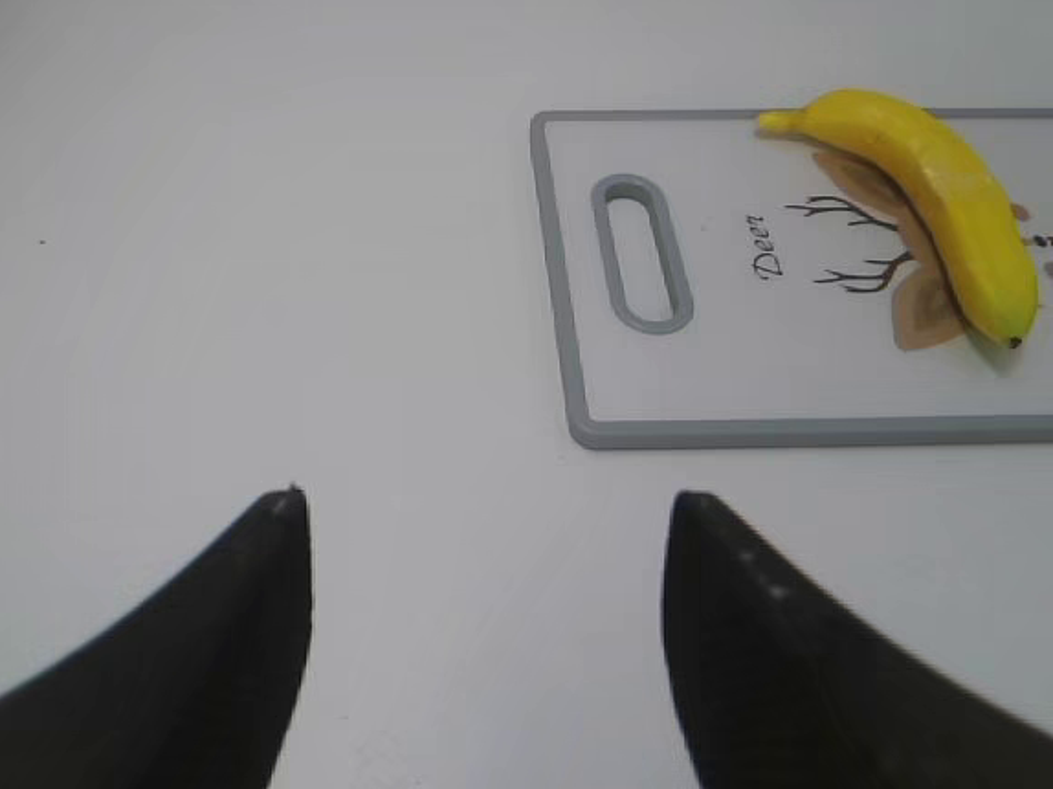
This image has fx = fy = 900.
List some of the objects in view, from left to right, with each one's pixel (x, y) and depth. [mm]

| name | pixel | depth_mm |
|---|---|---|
| white cutting board | [817, 320] | 439 |
| yellow banana | [991, 276] | 417 |

